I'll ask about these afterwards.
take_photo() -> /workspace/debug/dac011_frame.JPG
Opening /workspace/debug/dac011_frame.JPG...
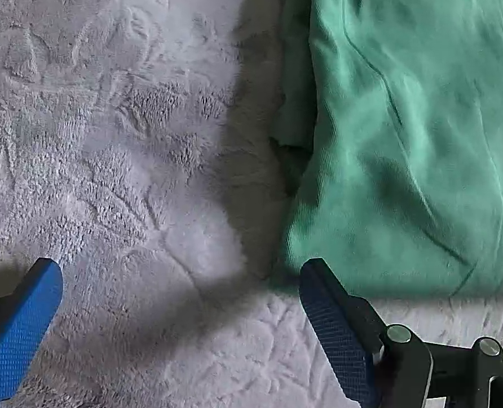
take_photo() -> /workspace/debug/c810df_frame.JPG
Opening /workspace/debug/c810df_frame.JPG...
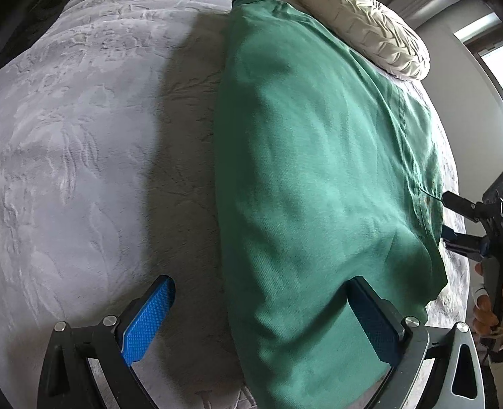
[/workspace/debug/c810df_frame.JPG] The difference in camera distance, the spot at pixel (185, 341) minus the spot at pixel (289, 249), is 0.9 inches.
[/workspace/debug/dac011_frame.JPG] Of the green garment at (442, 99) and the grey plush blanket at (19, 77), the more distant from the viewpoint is the green garment.
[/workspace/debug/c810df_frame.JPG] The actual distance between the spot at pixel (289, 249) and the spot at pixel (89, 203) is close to 5.7 inches.
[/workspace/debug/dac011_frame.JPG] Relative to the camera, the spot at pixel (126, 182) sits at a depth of 5.8 inches.
